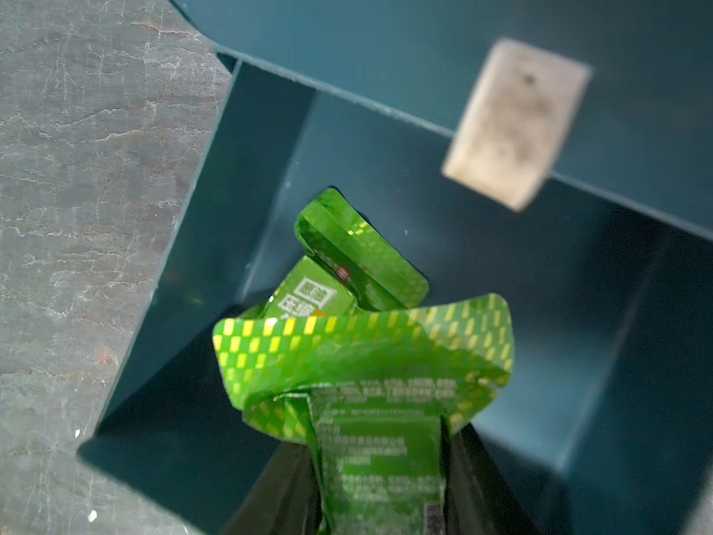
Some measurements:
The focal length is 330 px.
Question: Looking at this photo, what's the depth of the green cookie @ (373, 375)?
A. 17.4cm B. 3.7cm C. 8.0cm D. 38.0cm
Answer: C.

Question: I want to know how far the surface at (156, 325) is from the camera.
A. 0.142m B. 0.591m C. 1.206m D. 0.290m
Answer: A.

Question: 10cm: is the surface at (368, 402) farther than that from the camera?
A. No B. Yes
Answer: A.

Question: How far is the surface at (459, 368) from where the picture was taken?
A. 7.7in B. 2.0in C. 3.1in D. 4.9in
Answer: C.

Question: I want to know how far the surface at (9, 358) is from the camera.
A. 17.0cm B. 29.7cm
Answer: B.

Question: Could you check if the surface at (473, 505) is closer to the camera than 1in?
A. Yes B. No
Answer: B.

